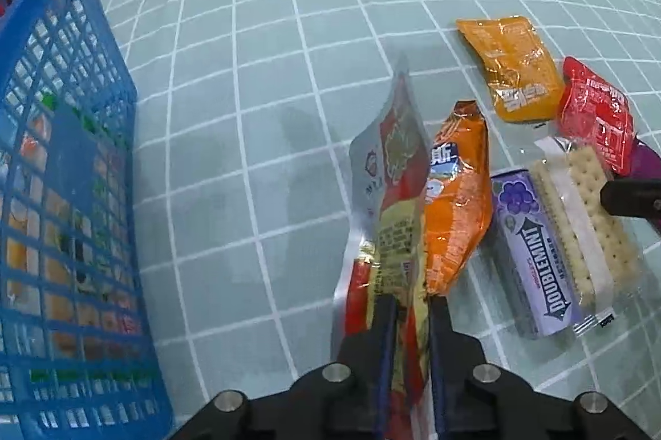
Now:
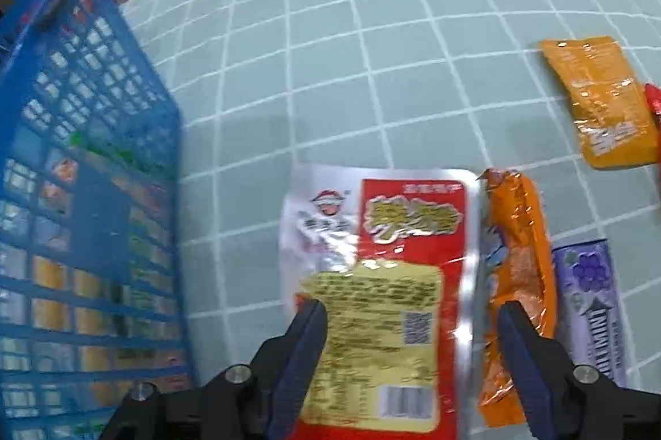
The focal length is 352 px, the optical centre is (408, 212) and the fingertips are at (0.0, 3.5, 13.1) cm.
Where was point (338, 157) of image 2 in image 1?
[277, 118]
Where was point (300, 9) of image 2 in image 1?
[245, 0]
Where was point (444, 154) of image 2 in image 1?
[370, 112]
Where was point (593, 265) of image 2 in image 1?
[519, 191]
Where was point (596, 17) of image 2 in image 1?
[511, 2]
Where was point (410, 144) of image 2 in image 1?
[341, 105]
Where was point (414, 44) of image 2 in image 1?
[346, 26]
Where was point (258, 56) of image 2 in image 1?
[206, 39]
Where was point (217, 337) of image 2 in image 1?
[168, 287]
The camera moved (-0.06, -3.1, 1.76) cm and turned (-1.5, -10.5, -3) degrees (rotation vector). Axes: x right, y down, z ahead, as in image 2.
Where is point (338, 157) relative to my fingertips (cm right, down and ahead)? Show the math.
Same point in image 1: (277, 118)
Lens distortion: too large to triangulate
Estimated depth ≈ 16.3 cm
Right of the camera = (x − centre x) × depth ÷ focal length = (338 − 408) × 16.3 ÷ 352 = -3.2 cm
Down from the camera = (y − centre y) × depth ÷ focal length = (157 − 212) × 16.3 ÷ 352 = -2.5 cm
Offset = (right, down, depth) − fingertips = (-3.2, -2.5, 16.3) − (0.0, 3.5, 13.1) = (-3.2, -6.0, 3.2) cm
Would the fingertips close on that exact spot? no
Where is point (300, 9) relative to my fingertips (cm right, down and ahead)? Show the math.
Same point in image 1: (245, 0)
Lens distortion: too large to triangulate
Estimated depth ≈ 19.7 cm
Right of the camera ≈ -7.2 cm
Down from the camera ≈ -13.5 cm
Offset = (right, down, depth) − fingertips = (-7.2, -13.5, 19.7) − (0.0, 3.5, 13.1) = (-7.2, -17.0, 6.6) cm
Would the fingertips close on that exact spot? no
